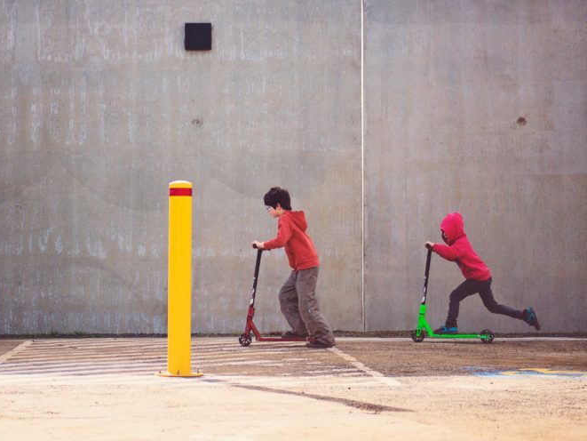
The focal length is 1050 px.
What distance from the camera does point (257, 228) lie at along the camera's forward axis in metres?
13.5

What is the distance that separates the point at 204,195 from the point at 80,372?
17.2 ft

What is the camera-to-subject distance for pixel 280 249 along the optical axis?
13.6 meters

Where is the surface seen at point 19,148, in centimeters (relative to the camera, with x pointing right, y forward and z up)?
(-351, 1328, 91)

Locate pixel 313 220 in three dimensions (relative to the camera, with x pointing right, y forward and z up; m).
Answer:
(0.25, 13.48, 0.01)

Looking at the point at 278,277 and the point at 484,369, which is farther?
the point at 278,277

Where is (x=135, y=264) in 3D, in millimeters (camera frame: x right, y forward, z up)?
(-2019, 13302, -562)

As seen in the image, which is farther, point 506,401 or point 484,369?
point 484,369

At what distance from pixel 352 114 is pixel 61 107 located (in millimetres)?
3766

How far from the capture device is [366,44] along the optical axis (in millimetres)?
13733

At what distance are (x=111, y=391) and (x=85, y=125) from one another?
6912mm

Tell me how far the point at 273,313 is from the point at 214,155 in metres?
2.17

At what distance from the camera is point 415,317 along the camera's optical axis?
1344 cm

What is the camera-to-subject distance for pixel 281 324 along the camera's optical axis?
43.8 ft

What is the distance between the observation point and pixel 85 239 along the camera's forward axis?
13266 mm

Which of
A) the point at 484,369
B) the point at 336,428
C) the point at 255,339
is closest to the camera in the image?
the point at 336,428

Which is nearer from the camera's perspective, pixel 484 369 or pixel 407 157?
pixel 484 369

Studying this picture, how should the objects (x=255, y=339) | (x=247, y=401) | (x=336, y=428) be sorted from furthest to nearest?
(x=255, y=339), (x=247, y=401), (x=336, y=428)

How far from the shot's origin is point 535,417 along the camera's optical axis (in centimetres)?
597

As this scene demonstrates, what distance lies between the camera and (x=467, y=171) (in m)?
13.7

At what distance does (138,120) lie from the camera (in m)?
13.5

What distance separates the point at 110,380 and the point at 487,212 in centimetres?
718

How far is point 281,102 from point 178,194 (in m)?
5.91
